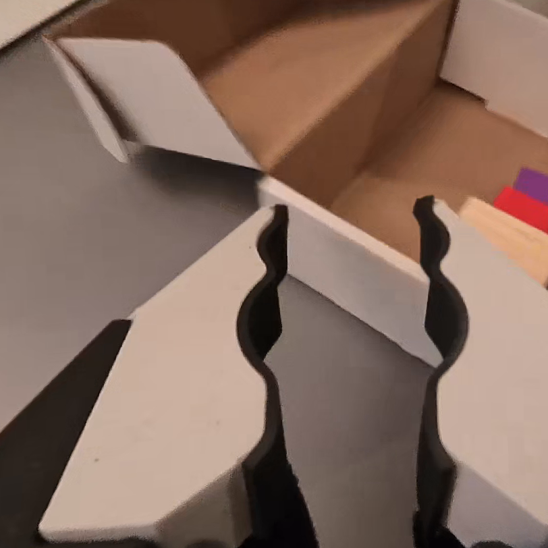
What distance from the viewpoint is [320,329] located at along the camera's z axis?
0.738ft

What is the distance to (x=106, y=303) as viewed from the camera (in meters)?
0.237

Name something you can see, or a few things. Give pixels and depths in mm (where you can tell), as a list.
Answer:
- purple cube (540, 185): 219 mm
- wooden cube (519, 243)
- white mailer box (547, 71): 243 mm

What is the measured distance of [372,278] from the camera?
18.8 centimetres

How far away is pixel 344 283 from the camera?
0.206m

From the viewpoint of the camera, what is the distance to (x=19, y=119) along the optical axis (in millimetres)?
287

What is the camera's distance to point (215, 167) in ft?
0.877

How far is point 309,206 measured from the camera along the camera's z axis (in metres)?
0.184

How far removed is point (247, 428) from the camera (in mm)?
76
